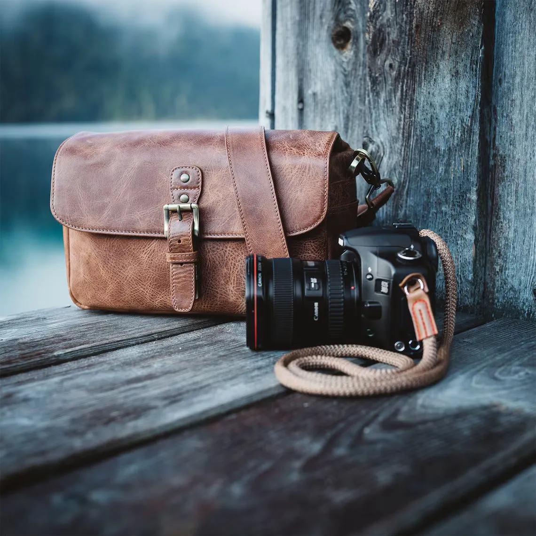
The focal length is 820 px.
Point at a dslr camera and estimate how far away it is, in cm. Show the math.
Location: (340, 293)
Endpoints: (247, 317), (437, 268)
Apparent span = sqrt((437 - 247)^2 + (317 - 268)^2) = 196 px
Real span ≈ 16.7 cm
Depth = focal length * real span / apparent span = 820 * 16.7 / 196 = 69.9 cm
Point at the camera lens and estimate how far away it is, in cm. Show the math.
Location: (300, 302)
Endpoints: (246, 304), (359, 300)
Apparent span = sqrt((359 - 246)^2 + (304 - 300)^2) = 113 px
Real span ≈ 9.6 cm
Depth = focal length * real span / apparent span = 820 * 9.6 / 113 = 69.7 cm
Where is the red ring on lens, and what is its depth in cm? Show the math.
Location: (255, 295)
Endpoints: (255, 253), (255, 348)
Apparent span = 348 - 253 = 95 px
Real span ≈ 8.1 cm
Depth = focal length * real span / apparent span = 820 * 8.1 / 95 = 69.9 cm
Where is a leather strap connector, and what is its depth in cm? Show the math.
Location: (184, 238)
Endpoints: (183, 311), (185, 165)
Apparent span = sqrt((185 - 183)^2 + (311 - 165)^2) = 146 px
Real span ≈ 14.3 cm
Depth = focal length * real span / apparent span = 820 * 14.3 / 146 = 80.3 cm
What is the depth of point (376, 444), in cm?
55.2
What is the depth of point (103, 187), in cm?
82.4
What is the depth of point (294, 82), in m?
1.009
